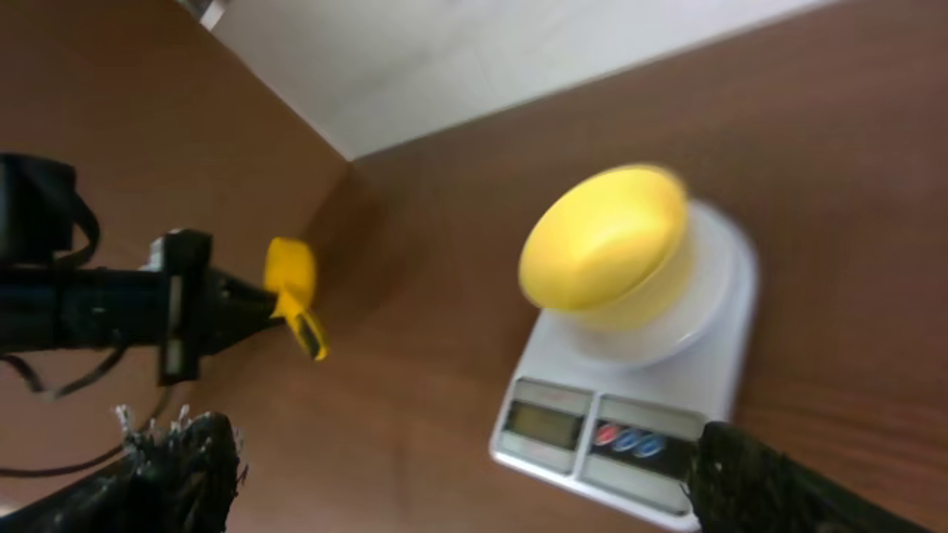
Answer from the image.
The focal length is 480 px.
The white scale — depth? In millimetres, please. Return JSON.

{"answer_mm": 309}

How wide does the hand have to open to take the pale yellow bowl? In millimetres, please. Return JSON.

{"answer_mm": 116}

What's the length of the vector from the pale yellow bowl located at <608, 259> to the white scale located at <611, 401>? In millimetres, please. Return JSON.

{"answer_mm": 104}

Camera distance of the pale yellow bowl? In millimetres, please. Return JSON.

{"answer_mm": 357}

